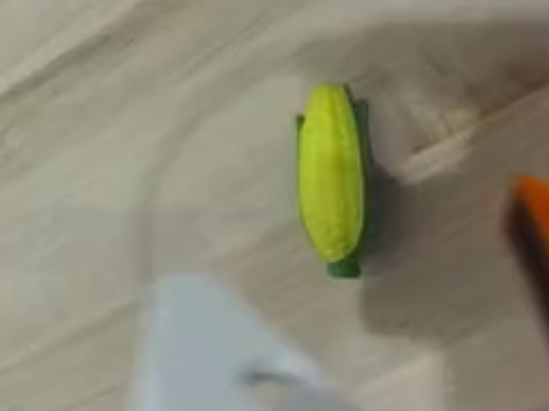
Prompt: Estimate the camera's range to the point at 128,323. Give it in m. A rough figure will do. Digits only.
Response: 0.43

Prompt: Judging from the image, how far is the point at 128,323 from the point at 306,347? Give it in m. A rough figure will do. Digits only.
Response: 0.10

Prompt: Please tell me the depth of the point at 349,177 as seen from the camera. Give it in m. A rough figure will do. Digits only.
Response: 0.38

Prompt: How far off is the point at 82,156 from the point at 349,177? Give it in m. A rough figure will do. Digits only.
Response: 0.16

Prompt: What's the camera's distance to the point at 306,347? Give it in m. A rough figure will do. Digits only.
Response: 0.40

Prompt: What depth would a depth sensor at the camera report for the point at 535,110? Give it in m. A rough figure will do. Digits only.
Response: 0.38

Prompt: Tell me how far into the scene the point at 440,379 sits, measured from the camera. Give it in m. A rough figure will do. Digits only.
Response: 0.39

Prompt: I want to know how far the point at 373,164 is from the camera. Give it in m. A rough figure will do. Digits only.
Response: 0.40

